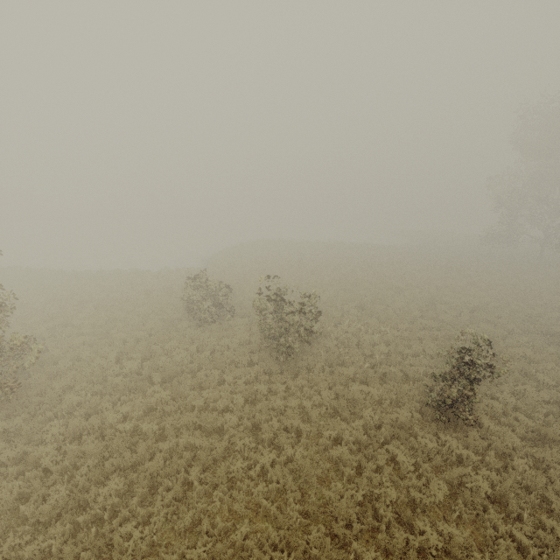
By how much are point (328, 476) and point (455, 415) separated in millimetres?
4716

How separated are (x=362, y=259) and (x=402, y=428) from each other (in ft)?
77.8

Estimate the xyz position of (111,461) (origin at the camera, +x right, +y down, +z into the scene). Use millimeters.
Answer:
(-4925, 5309, 8188)

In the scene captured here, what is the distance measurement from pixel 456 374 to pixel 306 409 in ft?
17.2

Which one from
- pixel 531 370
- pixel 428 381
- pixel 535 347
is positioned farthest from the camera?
pixel 535 347

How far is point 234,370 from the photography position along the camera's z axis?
12.3 meters

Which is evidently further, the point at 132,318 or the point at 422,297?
the point at 422,297

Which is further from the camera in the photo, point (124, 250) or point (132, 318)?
point (124, 250)

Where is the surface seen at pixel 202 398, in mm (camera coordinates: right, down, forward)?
(-2900, 4439, 10484)

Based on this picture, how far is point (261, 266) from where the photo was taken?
2703 centimetres

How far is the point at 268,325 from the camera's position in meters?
12.9

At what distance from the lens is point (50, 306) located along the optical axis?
1795 centimetres

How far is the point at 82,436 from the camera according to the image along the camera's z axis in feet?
29.2

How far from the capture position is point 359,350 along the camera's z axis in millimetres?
14227

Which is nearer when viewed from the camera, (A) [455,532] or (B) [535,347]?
(A) [455,532]

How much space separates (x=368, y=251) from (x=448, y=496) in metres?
29.3

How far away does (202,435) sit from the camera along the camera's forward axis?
9.14 metres

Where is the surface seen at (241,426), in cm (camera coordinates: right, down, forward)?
(-132, 496, 948)

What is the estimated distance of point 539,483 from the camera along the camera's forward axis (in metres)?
7.68

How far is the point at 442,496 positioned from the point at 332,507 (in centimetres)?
298

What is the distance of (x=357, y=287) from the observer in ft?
76.7

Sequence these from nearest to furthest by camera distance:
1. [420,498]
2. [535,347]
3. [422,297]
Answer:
[420,498], [535,347], [422,297]
